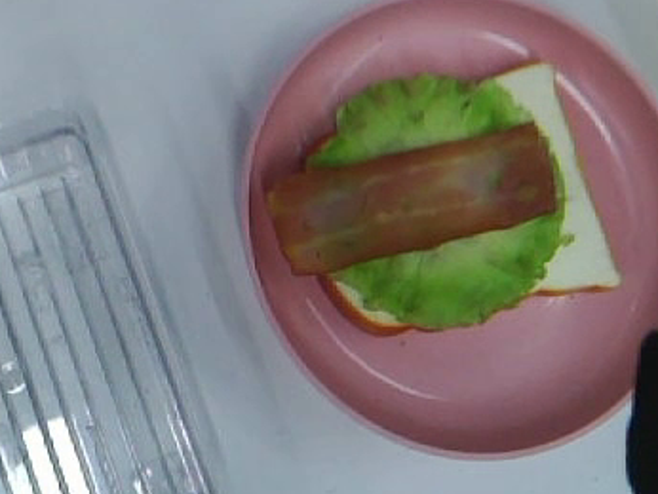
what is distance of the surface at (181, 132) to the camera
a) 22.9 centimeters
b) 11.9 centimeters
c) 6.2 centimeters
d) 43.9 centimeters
d
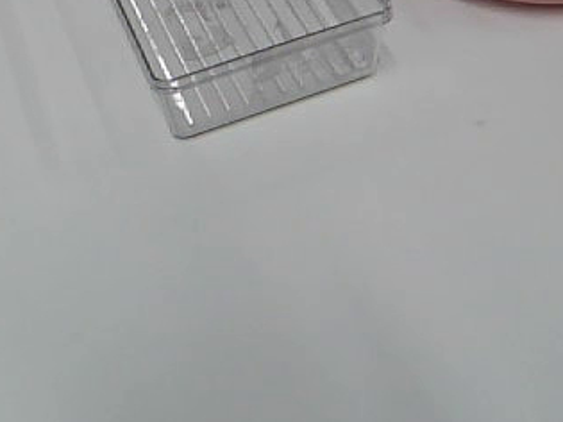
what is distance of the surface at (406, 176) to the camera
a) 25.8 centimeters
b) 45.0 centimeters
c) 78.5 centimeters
b
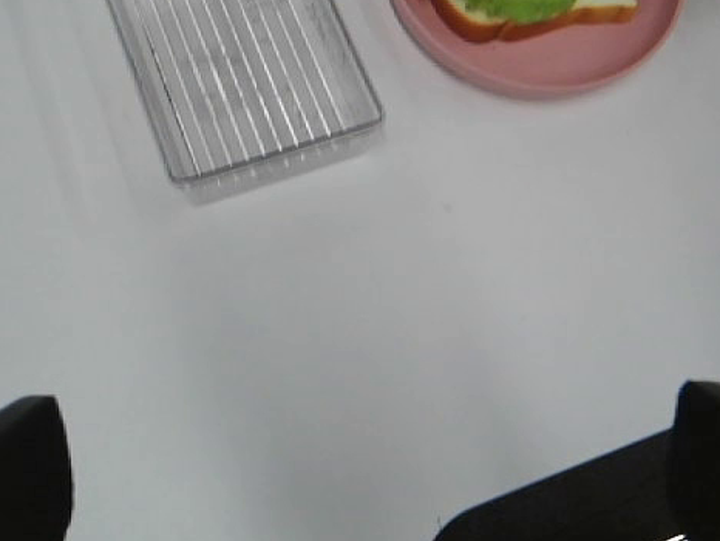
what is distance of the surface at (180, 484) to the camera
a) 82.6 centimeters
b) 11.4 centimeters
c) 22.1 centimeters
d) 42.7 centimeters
d
